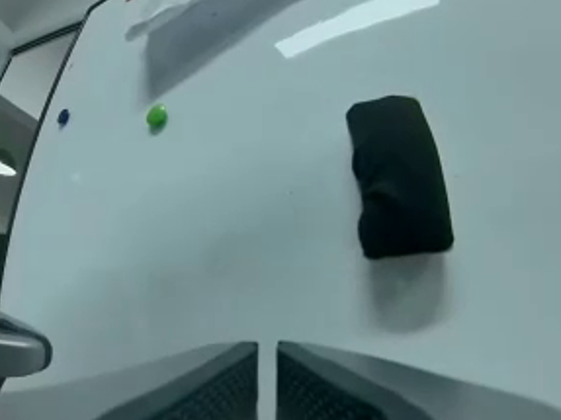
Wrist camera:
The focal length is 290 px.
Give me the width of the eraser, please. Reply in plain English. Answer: That'd be about 2.2 inches.
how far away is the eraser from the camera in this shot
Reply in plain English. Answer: Around 6.8 inches.
